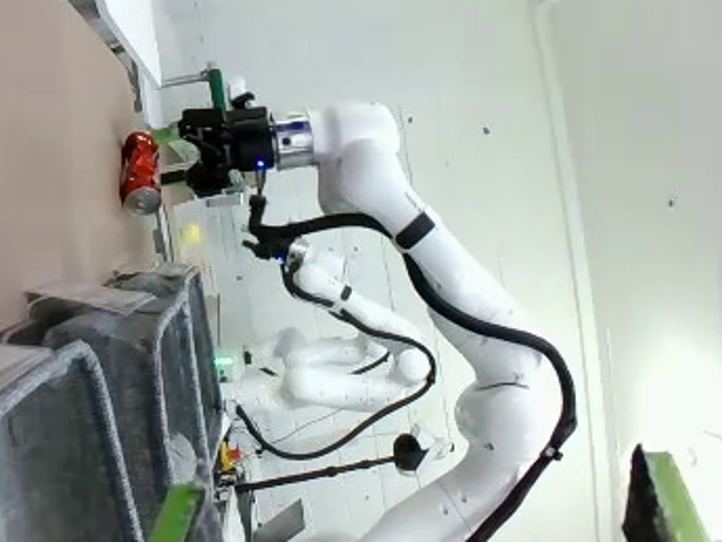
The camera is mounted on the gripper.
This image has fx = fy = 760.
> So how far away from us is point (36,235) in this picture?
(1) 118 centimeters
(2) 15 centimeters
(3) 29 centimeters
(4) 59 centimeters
4
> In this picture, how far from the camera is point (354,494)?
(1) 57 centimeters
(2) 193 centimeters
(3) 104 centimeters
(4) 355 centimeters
4
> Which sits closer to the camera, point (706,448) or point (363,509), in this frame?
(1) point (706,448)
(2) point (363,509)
1
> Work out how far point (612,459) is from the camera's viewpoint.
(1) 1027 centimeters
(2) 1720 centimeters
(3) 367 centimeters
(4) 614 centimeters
3
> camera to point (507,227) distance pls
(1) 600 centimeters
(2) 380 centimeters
2
